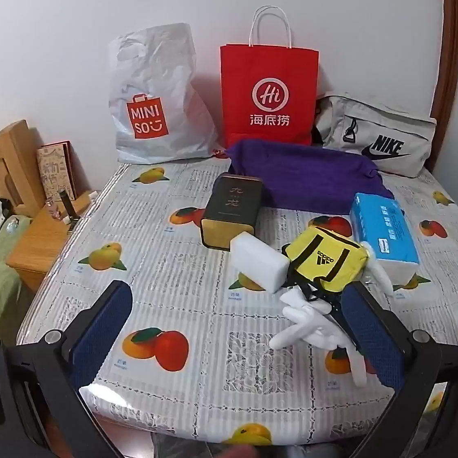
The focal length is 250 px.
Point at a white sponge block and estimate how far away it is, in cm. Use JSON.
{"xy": [254, 258], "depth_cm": 32.1}
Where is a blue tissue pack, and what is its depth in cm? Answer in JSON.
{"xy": [378, 221], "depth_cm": 35.2}
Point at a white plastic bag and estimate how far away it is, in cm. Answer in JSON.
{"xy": [163, 122], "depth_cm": 49.9}
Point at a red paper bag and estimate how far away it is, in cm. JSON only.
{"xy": [267, 83], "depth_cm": 52.6}
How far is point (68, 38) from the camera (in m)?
0.495
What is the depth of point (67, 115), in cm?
65.7
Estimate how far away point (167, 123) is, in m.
0.501
